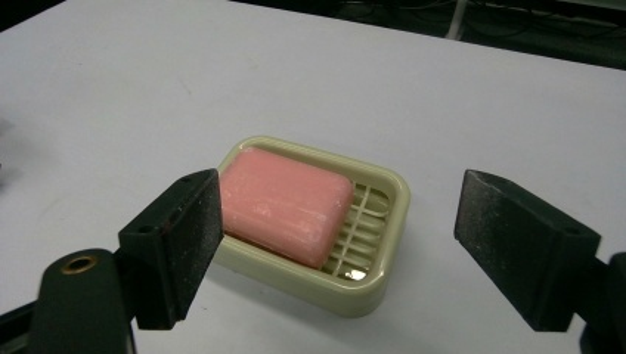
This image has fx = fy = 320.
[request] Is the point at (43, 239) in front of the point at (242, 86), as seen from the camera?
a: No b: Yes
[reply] b
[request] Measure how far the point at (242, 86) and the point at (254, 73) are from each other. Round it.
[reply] 2 cm.
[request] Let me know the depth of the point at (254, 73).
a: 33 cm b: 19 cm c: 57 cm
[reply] a
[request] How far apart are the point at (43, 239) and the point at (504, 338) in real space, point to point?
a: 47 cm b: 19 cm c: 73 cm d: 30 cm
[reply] d
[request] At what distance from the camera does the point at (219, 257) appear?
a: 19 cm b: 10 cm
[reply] a
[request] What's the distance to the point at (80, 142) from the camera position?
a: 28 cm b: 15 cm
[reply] a
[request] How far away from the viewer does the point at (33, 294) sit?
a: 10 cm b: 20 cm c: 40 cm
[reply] b
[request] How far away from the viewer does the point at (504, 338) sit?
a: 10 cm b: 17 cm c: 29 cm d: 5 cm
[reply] b
